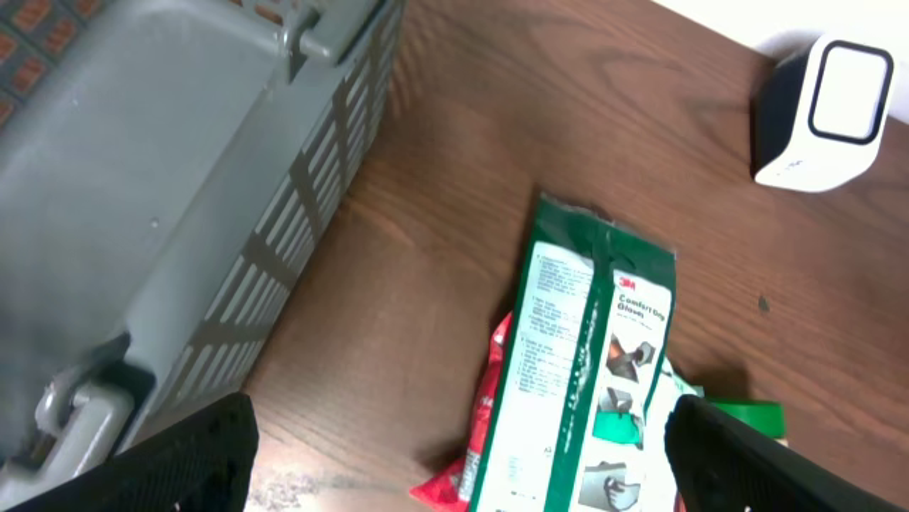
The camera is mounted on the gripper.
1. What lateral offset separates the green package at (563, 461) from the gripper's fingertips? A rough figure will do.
8 centimetres to the right
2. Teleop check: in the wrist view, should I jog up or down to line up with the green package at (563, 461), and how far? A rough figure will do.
21 centimetres down
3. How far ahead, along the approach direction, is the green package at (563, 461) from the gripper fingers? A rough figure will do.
16 centimetres
